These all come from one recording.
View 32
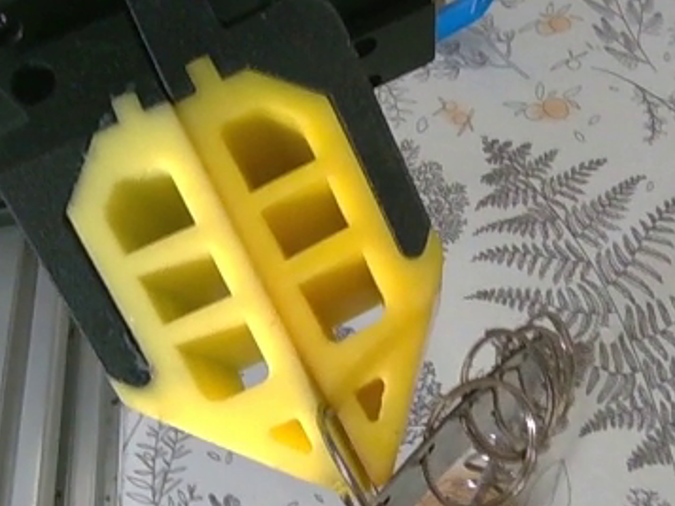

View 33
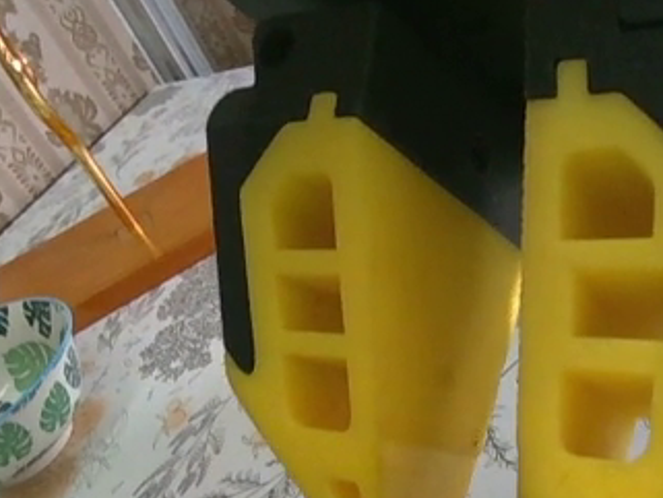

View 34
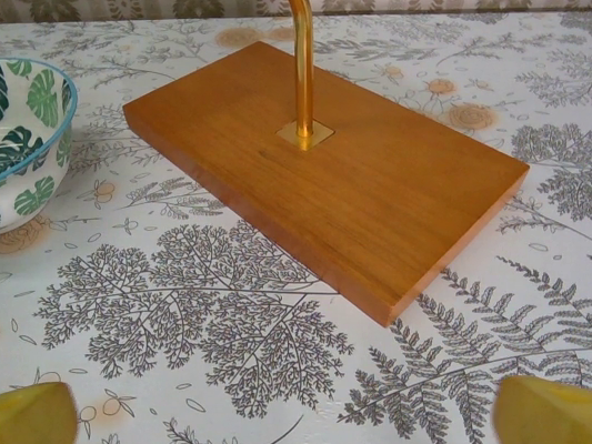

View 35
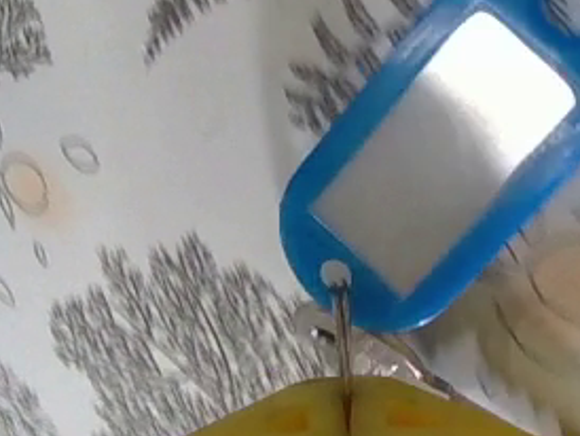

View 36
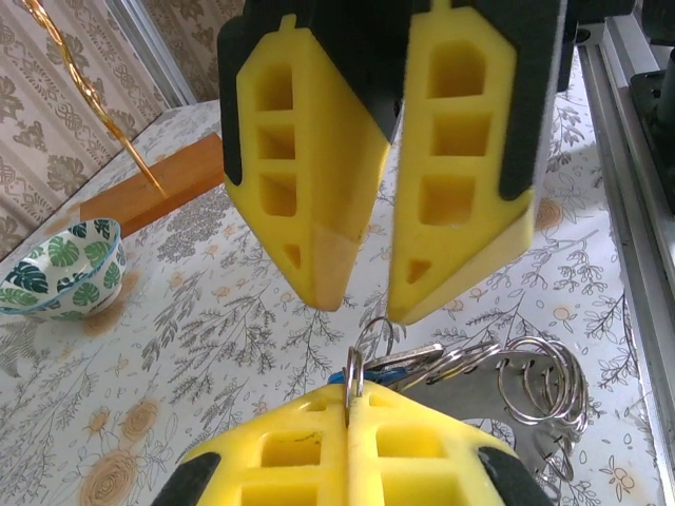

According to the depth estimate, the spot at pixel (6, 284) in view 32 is 0.32 m from the camera.
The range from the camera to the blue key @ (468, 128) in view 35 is 0.09 m.
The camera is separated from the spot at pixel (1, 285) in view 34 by 0.20 m.
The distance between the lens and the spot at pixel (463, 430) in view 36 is 0.07 m.
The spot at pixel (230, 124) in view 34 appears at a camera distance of 0.26 m.
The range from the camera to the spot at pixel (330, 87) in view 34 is 0.29 m.
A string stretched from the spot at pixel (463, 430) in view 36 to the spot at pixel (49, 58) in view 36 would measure 0.79 m.
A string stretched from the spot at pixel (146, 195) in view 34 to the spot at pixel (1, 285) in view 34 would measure 0.08 m.
